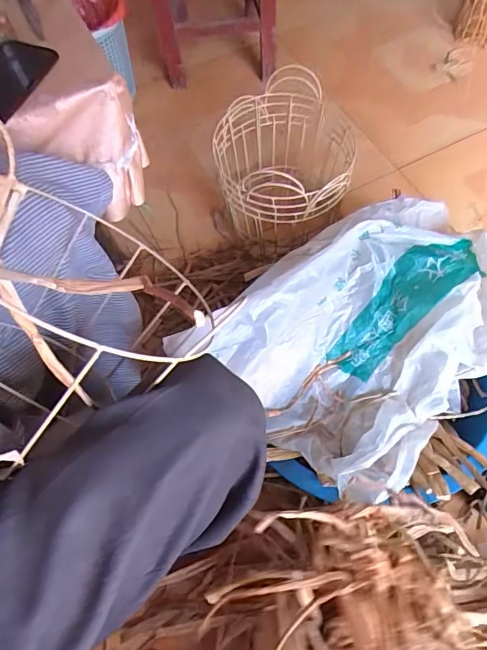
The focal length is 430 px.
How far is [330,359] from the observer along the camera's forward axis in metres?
0.68

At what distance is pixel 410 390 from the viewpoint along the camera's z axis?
0.67 m

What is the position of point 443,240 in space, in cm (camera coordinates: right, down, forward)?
(32.9, -13.6, 68.6)

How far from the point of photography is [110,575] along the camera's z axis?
0.29 m

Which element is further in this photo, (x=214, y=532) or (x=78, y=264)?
(x=78, y=264)

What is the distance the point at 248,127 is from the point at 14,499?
788mm

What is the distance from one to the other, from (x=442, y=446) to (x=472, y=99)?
980 millimetres

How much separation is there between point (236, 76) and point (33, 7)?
27.81 inches

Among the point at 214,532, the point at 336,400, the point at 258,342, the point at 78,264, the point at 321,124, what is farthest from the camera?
the point at 321,124

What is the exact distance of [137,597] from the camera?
33.3 cm

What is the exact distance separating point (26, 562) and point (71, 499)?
0.147 ft

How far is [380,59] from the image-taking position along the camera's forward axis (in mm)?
1152

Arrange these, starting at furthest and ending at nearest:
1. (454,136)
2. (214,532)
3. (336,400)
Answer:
(454,136), (336,400), (214,532)

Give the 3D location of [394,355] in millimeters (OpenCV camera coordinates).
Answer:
(250, 52, 688)

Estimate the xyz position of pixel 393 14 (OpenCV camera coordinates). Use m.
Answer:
(0.395, -0.809, 1.128)

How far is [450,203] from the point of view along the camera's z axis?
0.94 metres

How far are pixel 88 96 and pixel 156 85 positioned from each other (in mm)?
774

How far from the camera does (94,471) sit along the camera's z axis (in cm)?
31.7

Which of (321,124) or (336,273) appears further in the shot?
(321,124)

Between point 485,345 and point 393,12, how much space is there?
3.213 ft

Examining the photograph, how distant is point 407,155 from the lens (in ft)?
3.43

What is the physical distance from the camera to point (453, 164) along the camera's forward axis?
100.1 cm

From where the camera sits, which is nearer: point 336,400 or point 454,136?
point 336,400
